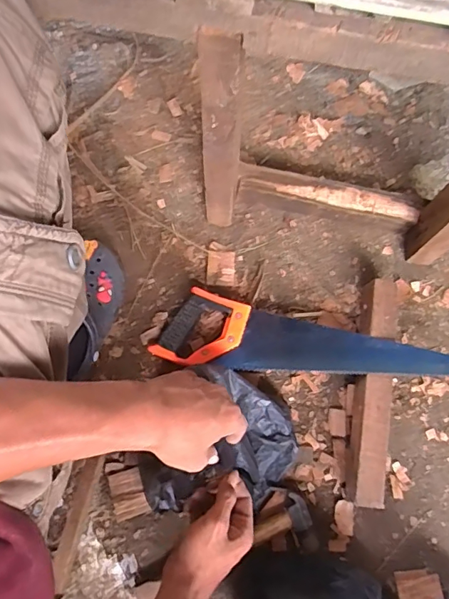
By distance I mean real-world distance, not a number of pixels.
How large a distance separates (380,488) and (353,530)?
0.257 feet

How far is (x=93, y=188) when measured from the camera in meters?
0.799

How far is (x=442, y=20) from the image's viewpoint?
0.355 meters

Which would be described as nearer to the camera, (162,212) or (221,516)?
(221,516)

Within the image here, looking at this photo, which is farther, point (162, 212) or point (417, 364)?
point (162, 212)

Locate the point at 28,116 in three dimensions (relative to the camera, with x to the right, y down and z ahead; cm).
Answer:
(-13.4, -12.5, 32.4)

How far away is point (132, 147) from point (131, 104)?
0.088 metres

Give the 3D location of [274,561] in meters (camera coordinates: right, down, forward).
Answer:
(0.070, 0.364, 0.658)

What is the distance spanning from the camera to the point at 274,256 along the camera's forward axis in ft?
2.518

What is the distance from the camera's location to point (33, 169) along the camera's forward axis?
0.328 m

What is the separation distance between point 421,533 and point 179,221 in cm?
58.2

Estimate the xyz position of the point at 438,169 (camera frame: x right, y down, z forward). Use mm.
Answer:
(374, -227, 826)

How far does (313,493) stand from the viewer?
2.200 ft

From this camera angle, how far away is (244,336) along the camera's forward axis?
706mm

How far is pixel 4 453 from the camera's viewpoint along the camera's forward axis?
282 millimetres

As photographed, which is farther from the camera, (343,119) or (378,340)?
(343,119)

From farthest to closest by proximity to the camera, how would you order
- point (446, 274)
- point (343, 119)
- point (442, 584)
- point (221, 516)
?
point (343, 119) > point (446, 274) > point (442, 584) > point (221, 516)

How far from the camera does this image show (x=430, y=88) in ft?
2.863

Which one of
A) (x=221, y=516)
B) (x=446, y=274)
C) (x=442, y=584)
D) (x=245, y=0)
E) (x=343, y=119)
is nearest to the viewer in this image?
(x=245, y=0)

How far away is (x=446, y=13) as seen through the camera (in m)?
0.350

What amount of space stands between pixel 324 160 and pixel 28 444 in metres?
0.700

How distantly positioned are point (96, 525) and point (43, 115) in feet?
1.744

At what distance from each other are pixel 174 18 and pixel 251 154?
443 millimetres
